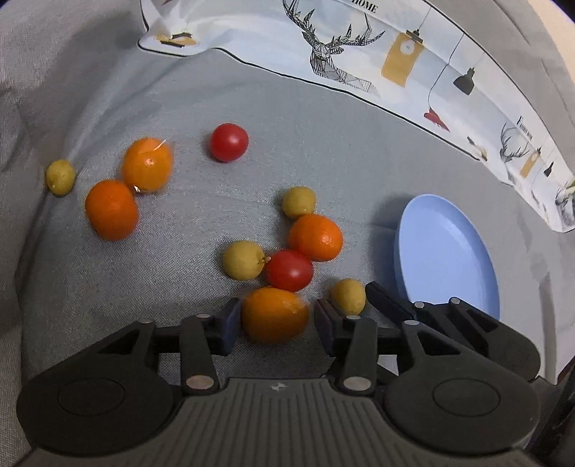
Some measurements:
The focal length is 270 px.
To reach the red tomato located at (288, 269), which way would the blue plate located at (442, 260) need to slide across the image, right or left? Left
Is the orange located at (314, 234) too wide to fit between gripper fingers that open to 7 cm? Nope
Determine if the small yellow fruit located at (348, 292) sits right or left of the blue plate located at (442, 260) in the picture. Left
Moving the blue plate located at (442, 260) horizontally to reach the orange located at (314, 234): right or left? Left
